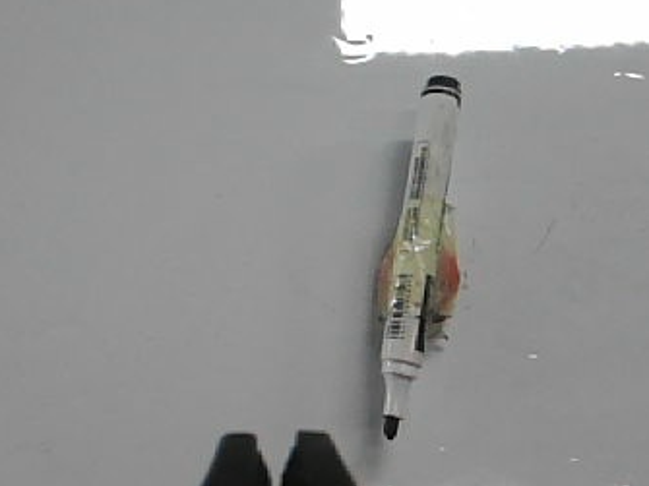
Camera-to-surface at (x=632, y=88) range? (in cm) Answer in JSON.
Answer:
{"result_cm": 39.9}
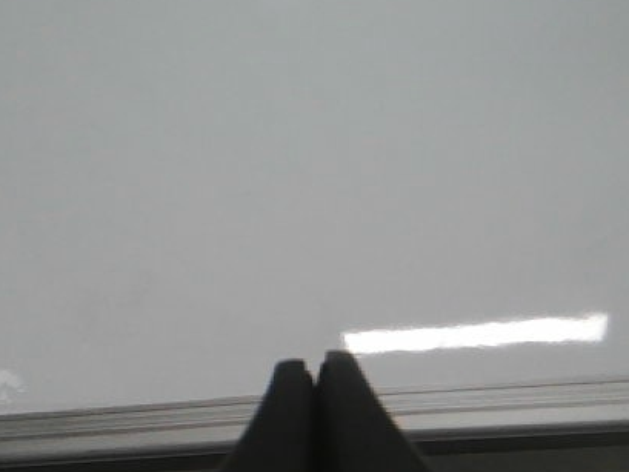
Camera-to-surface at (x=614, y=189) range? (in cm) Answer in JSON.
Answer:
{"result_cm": 30.6}
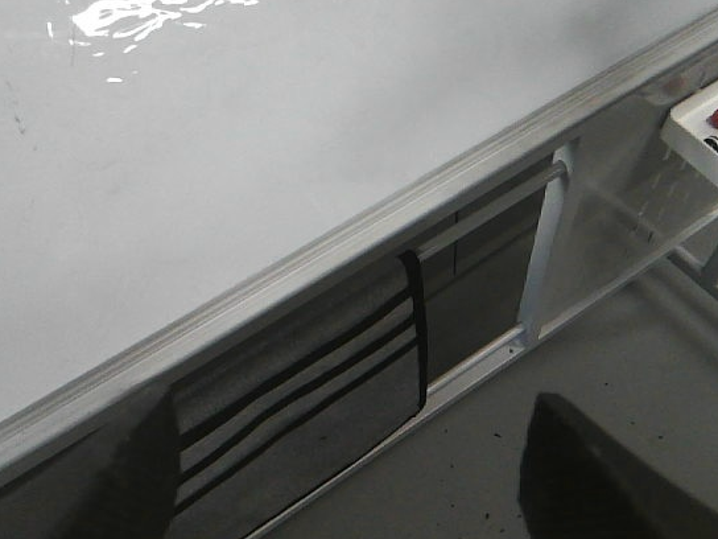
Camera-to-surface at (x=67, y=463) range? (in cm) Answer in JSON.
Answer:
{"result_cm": 8.4}
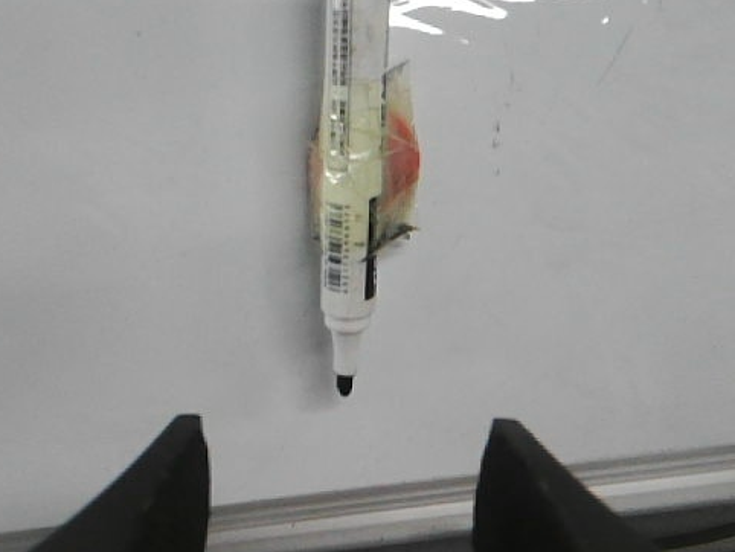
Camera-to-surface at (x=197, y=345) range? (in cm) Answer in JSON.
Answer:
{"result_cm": 21.9}
